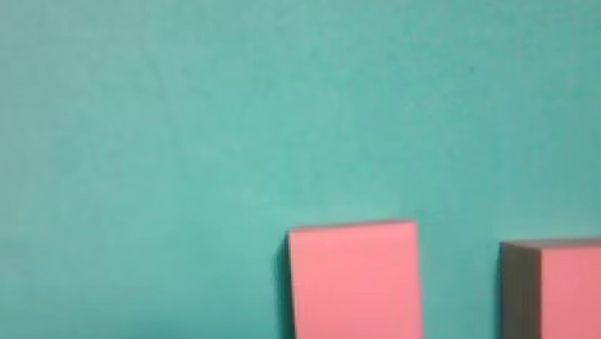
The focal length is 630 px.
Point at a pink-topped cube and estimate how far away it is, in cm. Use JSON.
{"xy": [356, 279], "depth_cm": 14.4}
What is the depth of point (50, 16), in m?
0.168
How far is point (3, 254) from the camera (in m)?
0.170
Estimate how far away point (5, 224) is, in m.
0.170
